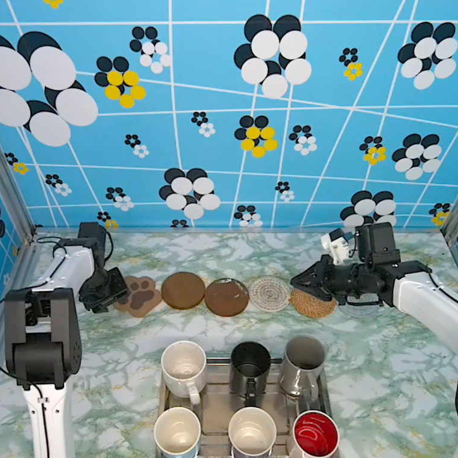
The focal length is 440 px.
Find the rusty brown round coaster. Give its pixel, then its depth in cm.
(224, 297), 108.5 cm
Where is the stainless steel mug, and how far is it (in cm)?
(303, 355), 88.0 cm
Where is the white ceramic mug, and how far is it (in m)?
(184, 361), 0.939 m
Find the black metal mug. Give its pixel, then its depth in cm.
(249, 364), 94.0 cm
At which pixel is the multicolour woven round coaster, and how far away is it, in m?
(268, 294), 1.084 m
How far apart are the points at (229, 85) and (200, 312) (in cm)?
51.5
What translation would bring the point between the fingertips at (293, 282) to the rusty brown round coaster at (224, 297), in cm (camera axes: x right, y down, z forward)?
-14.0, 4.0, 15.7
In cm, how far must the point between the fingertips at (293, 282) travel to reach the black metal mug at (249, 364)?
19.8
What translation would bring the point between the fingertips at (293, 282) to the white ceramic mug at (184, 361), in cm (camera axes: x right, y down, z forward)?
-22.9, 16.7, 1.1
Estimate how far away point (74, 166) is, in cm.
111.2
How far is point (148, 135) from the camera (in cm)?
105.2
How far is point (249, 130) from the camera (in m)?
1.039
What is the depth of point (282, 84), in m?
0.952
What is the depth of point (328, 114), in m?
1.009
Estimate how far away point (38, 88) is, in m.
0.953
